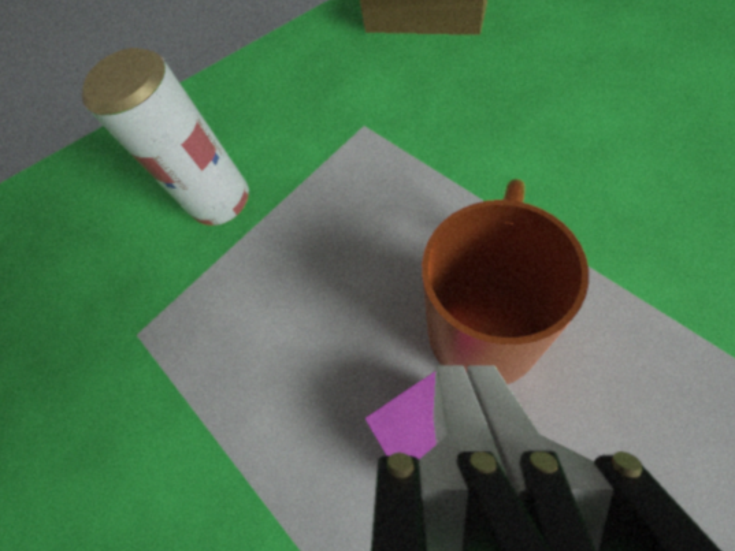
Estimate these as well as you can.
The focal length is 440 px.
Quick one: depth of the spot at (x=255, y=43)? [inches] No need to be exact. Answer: 18 inches
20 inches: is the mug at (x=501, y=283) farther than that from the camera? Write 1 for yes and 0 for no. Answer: 0
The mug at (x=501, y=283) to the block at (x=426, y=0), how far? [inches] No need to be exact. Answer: 11 inches
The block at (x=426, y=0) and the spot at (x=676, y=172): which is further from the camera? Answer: the block at (x=426, y=0)
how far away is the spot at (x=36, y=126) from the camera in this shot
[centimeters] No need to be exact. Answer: 191 centimeters
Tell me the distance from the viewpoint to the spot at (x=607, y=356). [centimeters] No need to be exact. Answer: 27 centimeters
